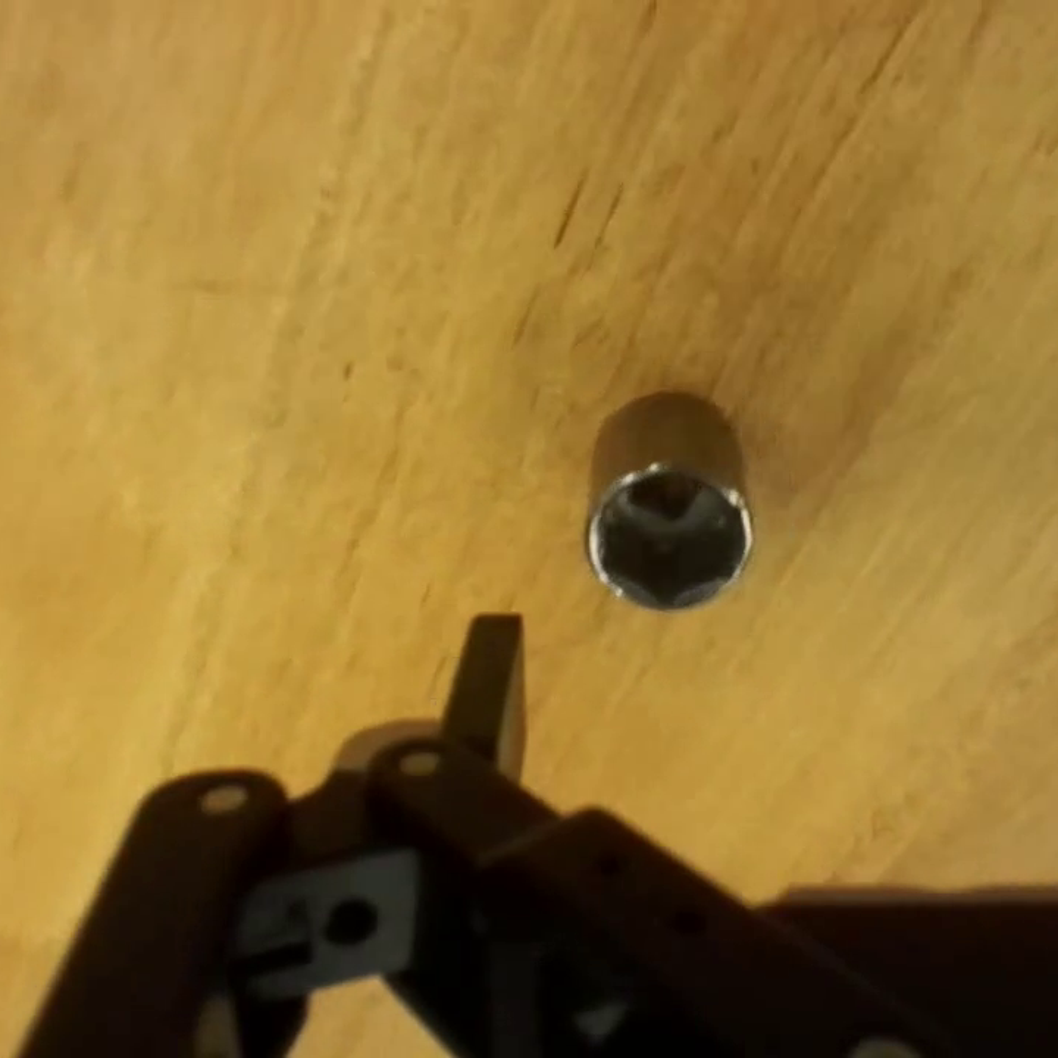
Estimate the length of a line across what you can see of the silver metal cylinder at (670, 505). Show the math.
Real span ≈ 3.9 cm
Edge pixels: (670, 393), (670, 609)
Apparent span = 609 − 393 = 216 px
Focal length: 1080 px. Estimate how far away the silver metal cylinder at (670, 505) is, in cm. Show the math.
Depth = focal length × real span ÷ apparent span = 1080 × 3.9 ÷ 216 = 19.5 cm
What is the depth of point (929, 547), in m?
0.21
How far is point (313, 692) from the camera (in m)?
0.23
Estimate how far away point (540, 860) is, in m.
0.09
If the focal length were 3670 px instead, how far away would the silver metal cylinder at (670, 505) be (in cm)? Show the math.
Depth = focal length × real span ÷ apparent span = 3670 × 3.9 ÷ 216 = 66.3 cm
